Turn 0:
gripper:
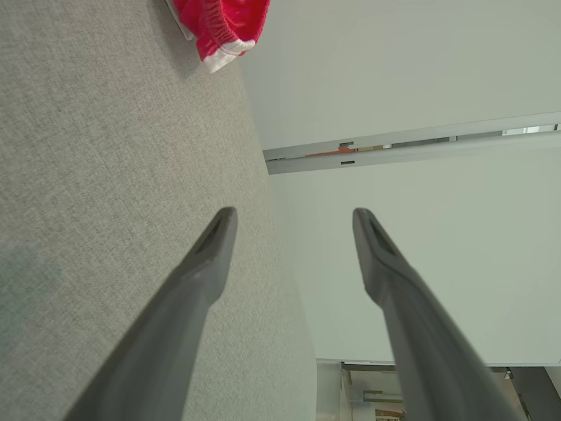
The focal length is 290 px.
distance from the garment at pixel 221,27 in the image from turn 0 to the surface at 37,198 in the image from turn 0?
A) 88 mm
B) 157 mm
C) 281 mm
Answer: B
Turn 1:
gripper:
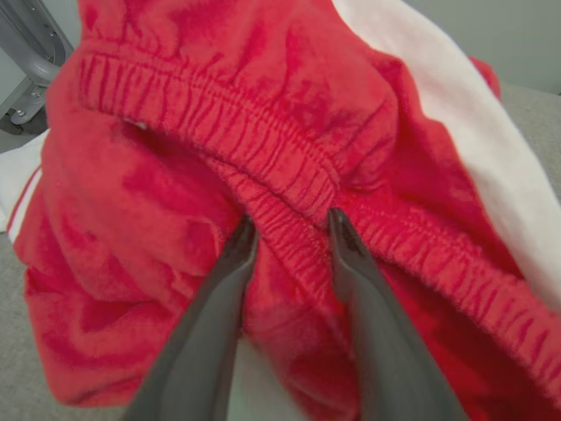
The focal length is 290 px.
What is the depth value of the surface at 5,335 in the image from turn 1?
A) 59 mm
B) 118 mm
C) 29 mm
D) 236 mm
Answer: B
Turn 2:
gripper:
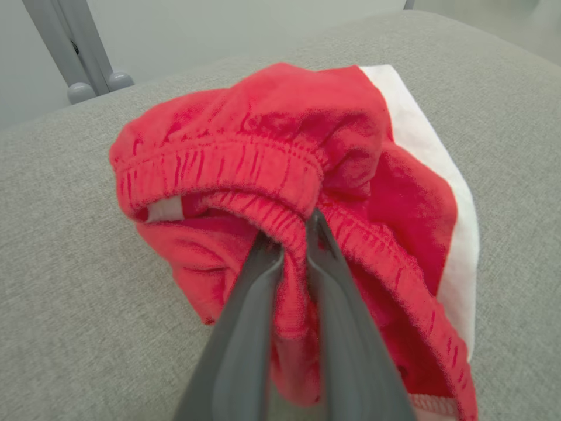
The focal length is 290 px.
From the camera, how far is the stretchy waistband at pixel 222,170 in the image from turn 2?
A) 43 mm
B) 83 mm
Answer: B
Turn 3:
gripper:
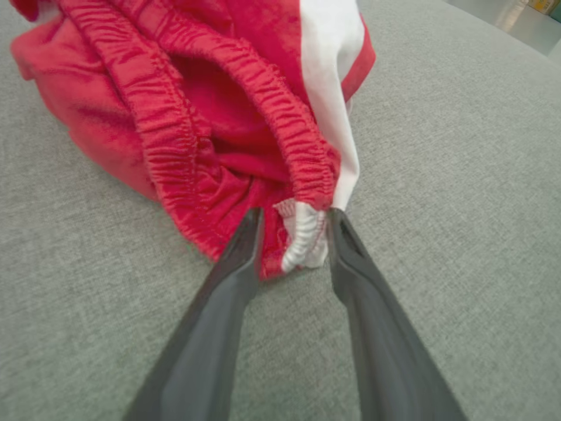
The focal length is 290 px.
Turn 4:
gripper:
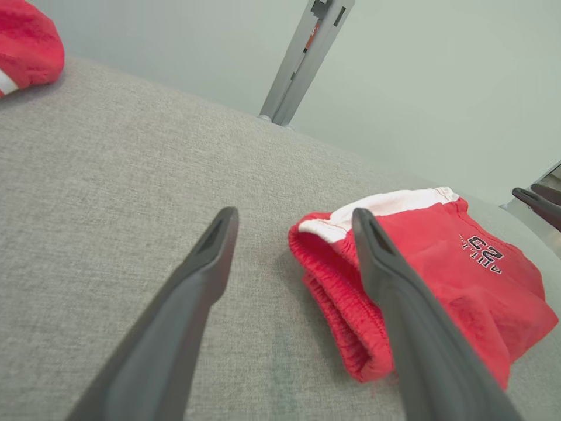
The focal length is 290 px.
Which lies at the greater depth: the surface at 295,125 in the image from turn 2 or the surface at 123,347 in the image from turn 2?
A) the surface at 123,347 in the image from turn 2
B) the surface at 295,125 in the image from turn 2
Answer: A
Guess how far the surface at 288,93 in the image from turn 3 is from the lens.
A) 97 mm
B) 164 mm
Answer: A
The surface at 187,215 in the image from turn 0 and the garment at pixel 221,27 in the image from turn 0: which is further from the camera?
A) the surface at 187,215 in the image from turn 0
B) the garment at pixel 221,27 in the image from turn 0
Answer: A
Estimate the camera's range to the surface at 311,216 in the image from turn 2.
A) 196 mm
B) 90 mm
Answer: B
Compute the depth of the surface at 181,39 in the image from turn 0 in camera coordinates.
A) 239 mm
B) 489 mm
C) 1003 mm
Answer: A
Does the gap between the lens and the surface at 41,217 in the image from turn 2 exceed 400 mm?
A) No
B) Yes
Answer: A
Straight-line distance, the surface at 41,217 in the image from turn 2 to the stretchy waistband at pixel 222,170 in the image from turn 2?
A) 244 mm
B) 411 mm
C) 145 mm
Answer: C
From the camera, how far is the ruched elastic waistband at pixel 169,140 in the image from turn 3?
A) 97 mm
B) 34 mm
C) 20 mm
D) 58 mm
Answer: A
